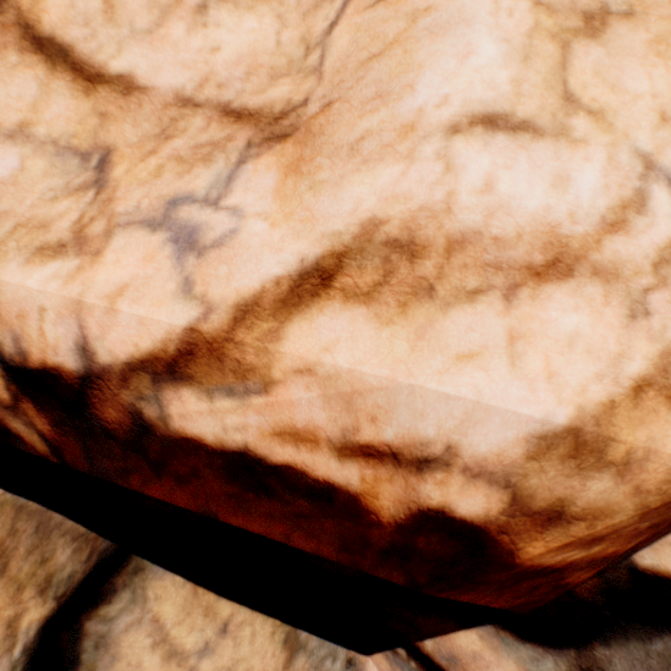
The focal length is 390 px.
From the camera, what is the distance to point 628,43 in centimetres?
266

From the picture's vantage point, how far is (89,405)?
2.43 m

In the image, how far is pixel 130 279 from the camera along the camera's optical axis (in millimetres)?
2239

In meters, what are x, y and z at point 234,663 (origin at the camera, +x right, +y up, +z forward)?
(-1.05, -3.39, 3.83)

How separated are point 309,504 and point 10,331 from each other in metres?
2.21

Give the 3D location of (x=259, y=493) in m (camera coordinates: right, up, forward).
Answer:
(-0.48, -0.99, 2.38)

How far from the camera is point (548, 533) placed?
2.20m

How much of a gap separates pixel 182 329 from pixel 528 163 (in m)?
2.12

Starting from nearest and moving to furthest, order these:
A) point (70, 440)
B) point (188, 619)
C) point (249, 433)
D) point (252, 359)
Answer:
point (252, 359), point (249, 433), point (70, 440), point (188, 619)

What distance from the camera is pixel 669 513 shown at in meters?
2.24

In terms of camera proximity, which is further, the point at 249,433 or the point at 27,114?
the point at 27,114

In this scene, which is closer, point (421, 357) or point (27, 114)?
point (421, 357)

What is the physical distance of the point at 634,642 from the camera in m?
2.88

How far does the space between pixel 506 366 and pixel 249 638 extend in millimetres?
4185

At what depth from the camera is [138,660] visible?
3.66 meters

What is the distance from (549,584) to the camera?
8.87 feet

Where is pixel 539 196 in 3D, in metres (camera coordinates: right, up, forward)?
(1.11, 0.75, 2.23)

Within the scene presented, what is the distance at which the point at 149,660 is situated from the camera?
144 inches

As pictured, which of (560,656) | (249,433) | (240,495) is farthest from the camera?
(560,656)

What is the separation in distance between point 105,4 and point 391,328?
10.4ft

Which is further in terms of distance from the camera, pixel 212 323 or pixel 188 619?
pixel 188 619

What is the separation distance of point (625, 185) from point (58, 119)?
3.69m

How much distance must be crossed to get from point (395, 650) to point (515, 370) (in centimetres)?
370
